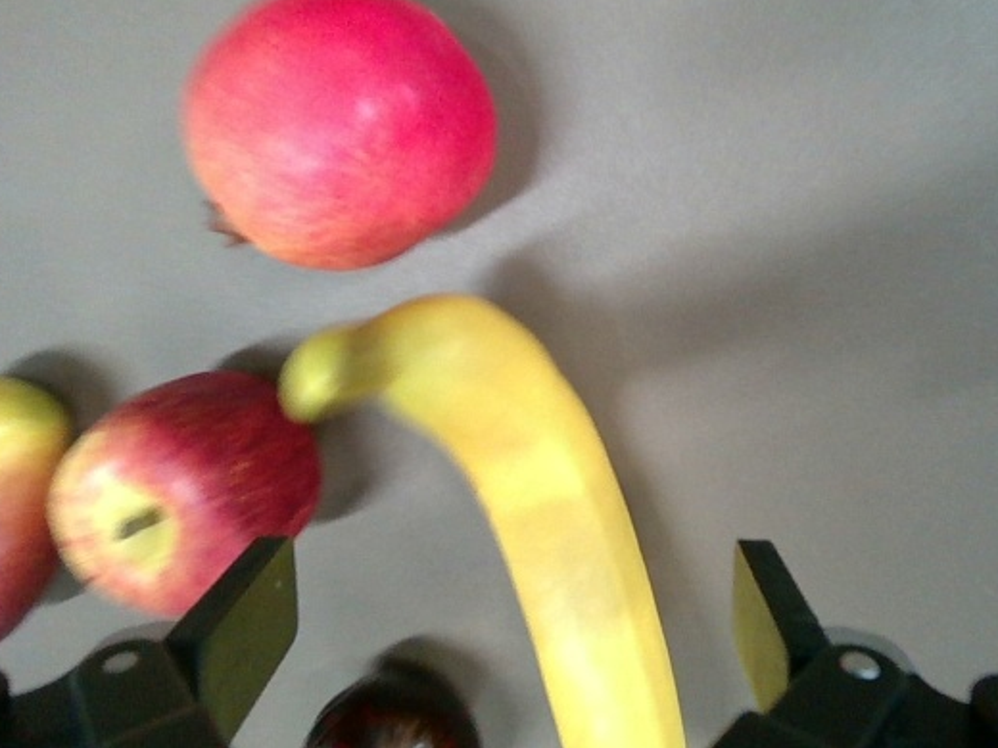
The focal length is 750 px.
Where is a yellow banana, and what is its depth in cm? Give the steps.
Position in the image: (538, 484)
Edge pixels: (366, 321), (679, 700)
Apparent size = √((679 − 366)² + (700 − 321)²) = 492 px
Actual size ≈ 14.4 cm
Depth = focal length × actual size / apparent size = 750 × 14.4 / 492 = 22.0 cm
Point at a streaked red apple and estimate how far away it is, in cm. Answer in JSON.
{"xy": [181, 484], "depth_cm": 20.8}
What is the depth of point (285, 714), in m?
0.30
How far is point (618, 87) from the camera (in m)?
0.22
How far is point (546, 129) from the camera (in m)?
0.23
